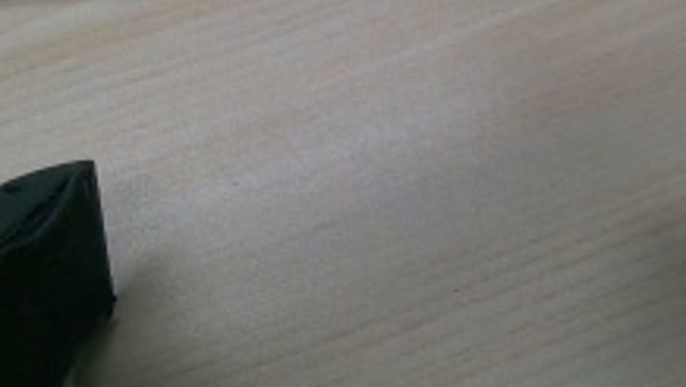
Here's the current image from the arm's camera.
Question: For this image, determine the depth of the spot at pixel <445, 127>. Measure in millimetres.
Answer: The camera is 114 mm from the spot at pixel <445, 127>.

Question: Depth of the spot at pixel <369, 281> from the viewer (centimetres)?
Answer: That's 10.5 cm.

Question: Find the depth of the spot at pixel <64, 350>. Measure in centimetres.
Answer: The depth is 8.0 cm.

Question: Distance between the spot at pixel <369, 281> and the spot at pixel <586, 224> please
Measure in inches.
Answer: My estimate is 1.4 in.

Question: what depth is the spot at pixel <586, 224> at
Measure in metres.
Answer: Close to 0.107 m.

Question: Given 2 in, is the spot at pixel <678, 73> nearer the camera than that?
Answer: No

